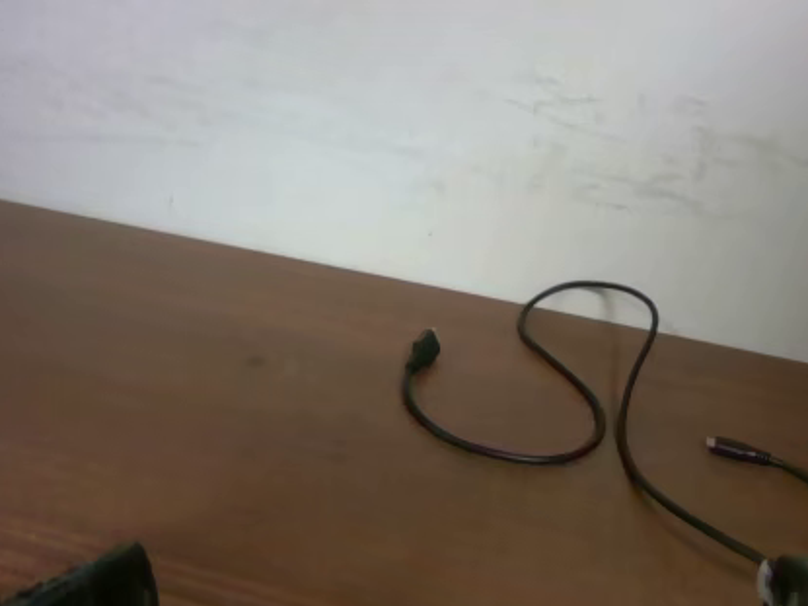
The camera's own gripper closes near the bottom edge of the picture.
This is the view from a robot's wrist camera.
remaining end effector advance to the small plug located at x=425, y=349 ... 0.38 metres
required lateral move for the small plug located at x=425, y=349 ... Left
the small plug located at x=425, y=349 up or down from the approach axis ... Down
